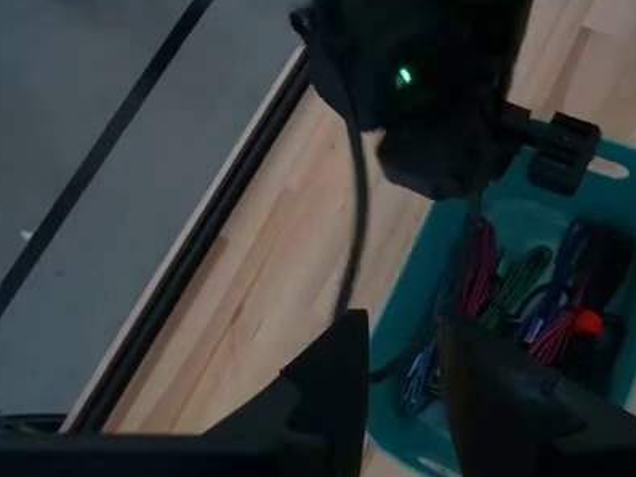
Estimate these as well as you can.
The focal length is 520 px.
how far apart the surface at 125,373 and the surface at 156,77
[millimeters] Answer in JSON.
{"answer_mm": 1459}
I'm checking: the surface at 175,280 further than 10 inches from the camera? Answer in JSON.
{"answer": true}
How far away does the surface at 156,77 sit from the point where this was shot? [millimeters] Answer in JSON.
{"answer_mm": 1786}
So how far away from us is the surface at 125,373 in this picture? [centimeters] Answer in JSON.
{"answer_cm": 54}
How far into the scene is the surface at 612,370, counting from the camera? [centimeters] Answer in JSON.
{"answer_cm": 40}
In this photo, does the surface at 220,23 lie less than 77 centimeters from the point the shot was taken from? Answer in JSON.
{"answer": false}
